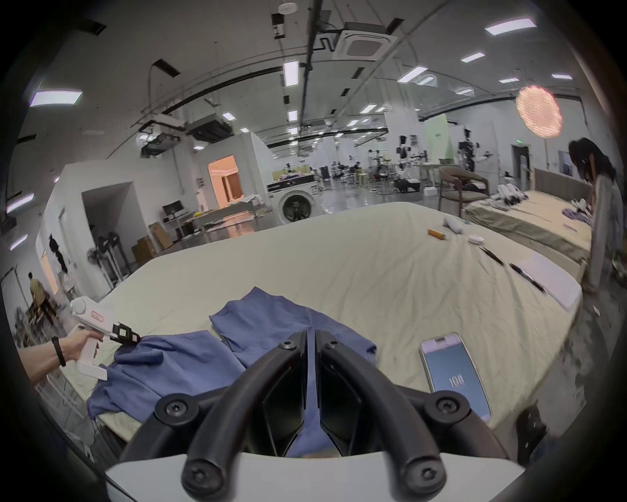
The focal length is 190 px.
Could you work out the distance between the blue shirt at [271, 326] and the spot at [379, 172]?
Answer: Approx. 8.65 meters.
Could you work out the distance between the spot at [194, 162] and the spot at [175, 182]?
Answer: Approx. 1.01 meters.
Could you work out the distance between the spot at [211, 179] and the spot at [205, 325]?
Answer: Approx. 7.42 meters.
Could you work out the distance between the spot at [296, 220] and the spot at [197, 165]?
Answer: Approx. 6.19 meters.
What's the distance to the spot at [175, 182] from the camera position?
Answer: Approx. 5.33 meters.
How much distance separates the camera from the blue shirt at [271, 326]?
Answer: Approx. 0.35 meters.
which one closer to camera, the spot at [296, 220] or the spot at [205, 325]?
Answer: The spot at [205, 325].
